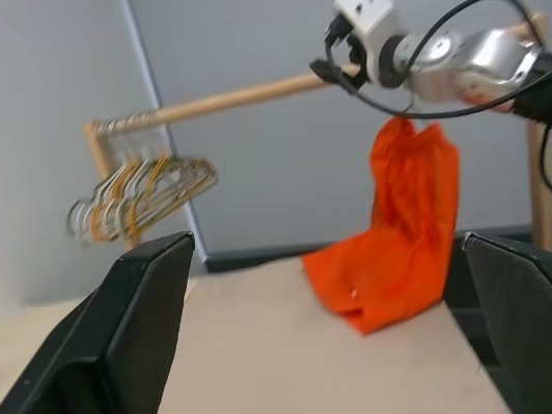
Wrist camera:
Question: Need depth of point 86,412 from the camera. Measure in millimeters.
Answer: 63

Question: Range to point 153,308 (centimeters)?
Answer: 7.5

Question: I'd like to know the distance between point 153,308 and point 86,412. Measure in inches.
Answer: 0.8

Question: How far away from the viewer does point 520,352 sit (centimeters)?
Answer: 7.7

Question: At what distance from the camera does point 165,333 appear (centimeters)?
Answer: 8.1

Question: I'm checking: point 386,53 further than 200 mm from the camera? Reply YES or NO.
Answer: YES

